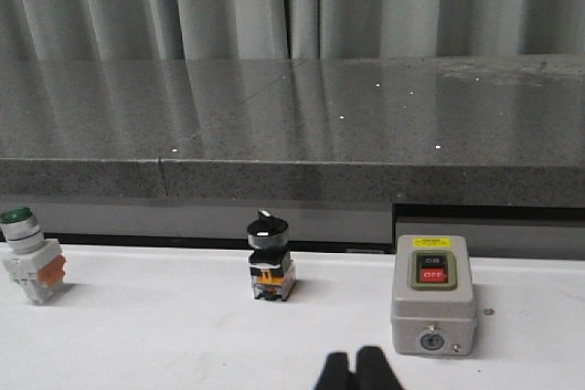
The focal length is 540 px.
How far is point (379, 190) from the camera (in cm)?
50.0
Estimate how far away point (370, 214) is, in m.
0.53
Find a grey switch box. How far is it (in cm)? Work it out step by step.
Pixel: (433, 320)
Edge pixels: (392, 295), (472, 295)
Span in pixels = 472 - 392 = 80 px
Actual span ≈ 5.5 cm
Depth = focal length · actual span / span in pixels = 540 · 5.5 / 80 = 37.1 cm
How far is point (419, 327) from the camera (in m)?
0.38
